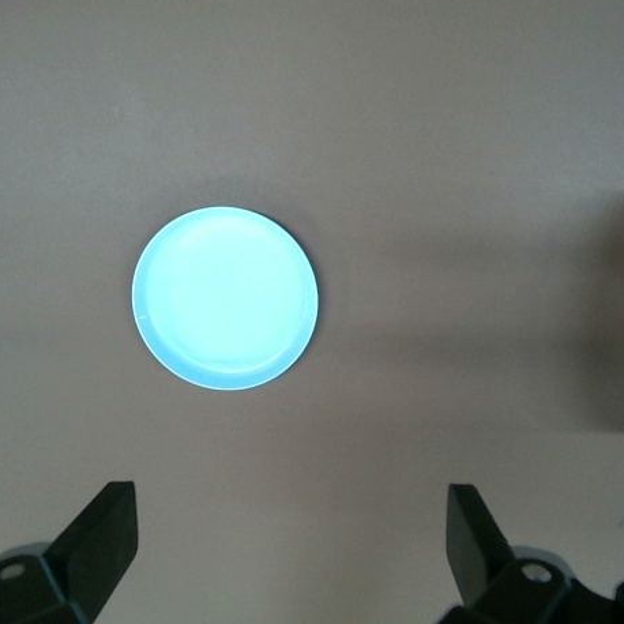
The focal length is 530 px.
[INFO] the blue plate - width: 18.7 centimeters.
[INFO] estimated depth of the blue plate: 54.0 centimeters.
